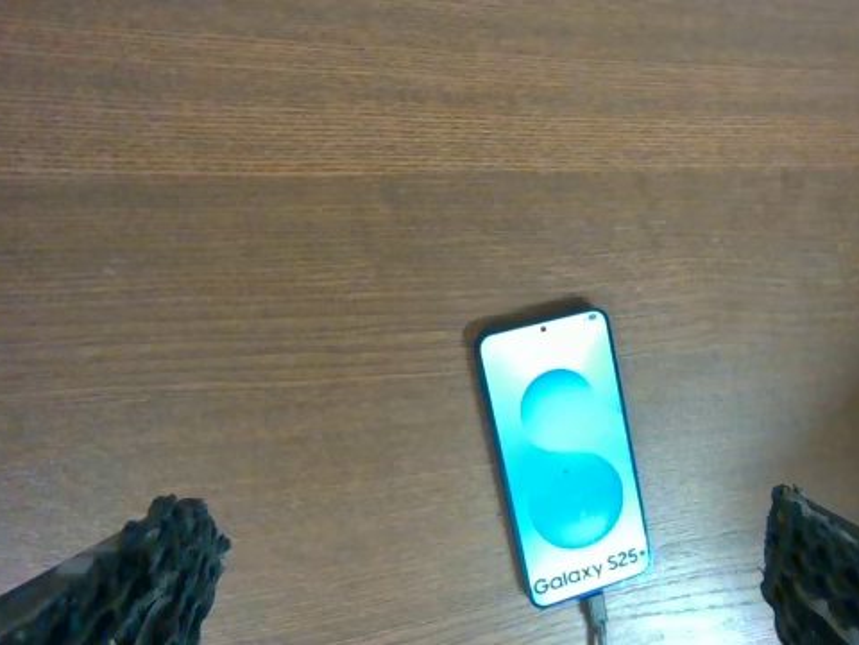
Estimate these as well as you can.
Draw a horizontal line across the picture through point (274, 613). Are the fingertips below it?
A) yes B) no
B
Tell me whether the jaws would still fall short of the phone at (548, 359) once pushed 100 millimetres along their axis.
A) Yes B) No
A
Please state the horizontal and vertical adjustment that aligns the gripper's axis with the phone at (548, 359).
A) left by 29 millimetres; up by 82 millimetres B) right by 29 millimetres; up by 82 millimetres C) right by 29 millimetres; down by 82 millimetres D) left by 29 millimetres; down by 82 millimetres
C
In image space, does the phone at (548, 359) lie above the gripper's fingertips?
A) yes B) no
A
